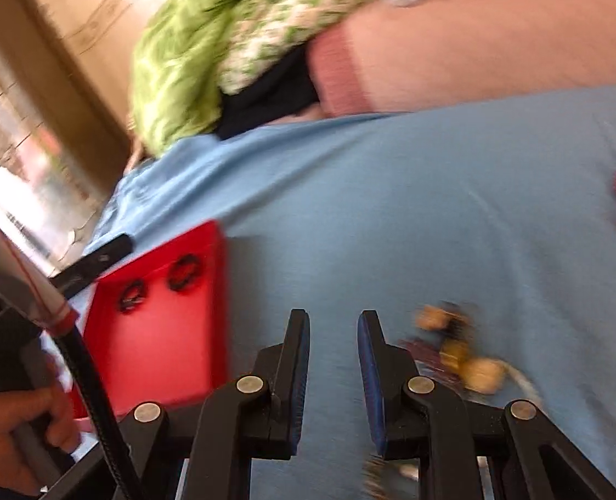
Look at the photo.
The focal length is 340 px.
- What's the z-distance of the tray at pixel (161, 359) from the camera?
- 0.335 m
- What's the z-distance of the spot at pixel (563, 249) from the camera?
- 0.220 m
- What's the z-distance of the spot at pixel (88, 23) from the camera?
- 0.802 m
